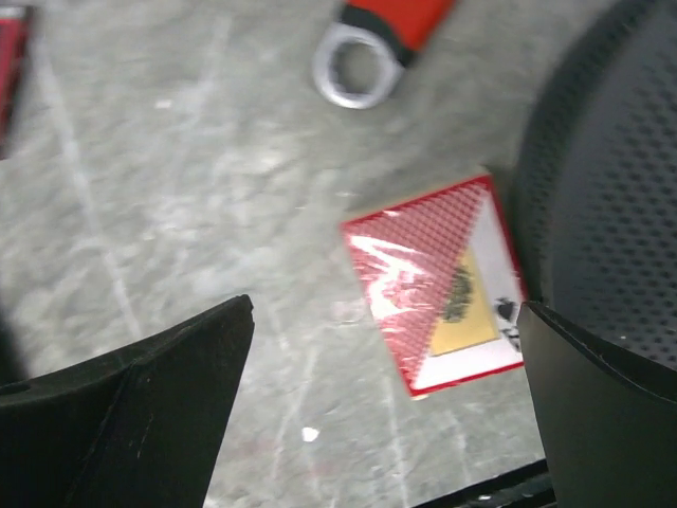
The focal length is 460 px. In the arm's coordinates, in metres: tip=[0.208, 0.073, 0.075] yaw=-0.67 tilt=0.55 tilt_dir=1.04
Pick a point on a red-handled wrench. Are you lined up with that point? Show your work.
Red-handled wrench: at (390, 25)
Going straight down, the gripper lands at: (397, 259)
Error right in the image ≈ -0.003 m
Error up in the image ≈ 0.091 m
Image right, in the arm's axes = (cos(yaw), sin(yaw)) = (cos(-0.67), sin(-0.67)) = (0.784, -0.621)
Image up, in the arm's axes = (-sin(yaw), cos(yaw)) = (0.621, 0.784)
Move = error right × image right + error up × image up = -0.003 × (0.784, -0.621) + 0.091 × (0.621, 0.784) = (0.054, 0.073) m
Goal = tip + move = (0.208, 0.073) + (0.054, 0.073) = (0.262, 0.146) m
Distance to move = √(0.054² + 0.073²) = 0.091 m
Lined up (within 0.02 m)? 0.091 ≥ 0.02, so no
